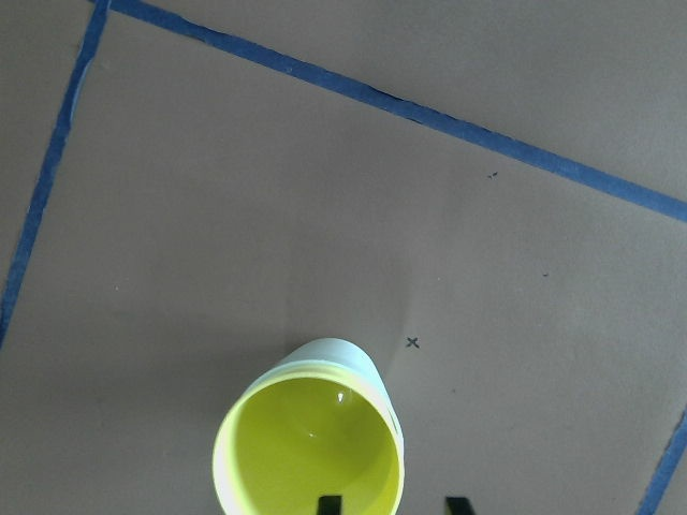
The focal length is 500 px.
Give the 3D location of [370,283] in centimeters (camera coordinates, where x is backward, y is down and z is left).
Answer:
(-28.6, 1.6, -1.5)

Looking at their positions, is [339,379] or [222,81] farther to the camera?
[222,81]

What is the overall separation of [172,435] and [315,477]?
0.341ft

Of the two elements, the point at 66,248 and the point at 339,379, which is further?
the point at 66,248

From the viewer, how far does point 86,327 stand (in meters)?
0.297

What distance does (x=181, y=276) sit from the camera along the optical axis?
291 millimetres

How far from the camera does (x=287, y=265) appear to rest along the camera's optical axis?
288 mm

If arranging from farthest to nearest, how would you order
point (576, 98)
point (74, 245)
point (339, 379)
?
point (74, 245) → point (576, 98) → point (339, 379)

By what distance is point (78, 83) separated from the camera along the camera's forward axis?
0.285 metres

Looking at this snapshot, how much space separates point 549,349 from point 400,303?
0.291 feet

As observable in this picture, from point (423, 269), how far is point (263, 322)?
98mm

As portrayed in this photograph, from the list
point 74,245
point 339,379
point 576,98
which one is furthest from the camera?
point 74,245

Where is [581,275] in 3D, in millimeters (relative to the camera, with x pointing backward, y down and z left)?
(-280, 11, -134)

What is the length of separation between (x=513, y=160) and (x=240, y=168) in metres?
0.154

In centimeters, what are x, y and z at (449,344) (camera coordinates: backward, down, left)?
(-28.7, 5.2, -6.0)

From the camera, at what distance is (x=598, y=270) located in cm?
28.0

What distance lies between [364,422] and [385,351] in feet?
0.136

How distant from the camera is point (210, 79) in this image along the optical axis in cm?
28.1

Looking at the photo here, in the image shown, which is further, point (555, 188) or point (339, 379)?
point (555, 188)

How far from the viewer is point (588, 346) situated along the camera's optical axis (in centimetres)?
28.4

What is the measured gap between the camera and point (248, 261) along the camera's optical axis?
289mm

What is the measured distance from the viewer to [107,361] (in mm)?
298

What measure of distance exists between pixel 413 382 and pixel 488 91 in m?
0.170
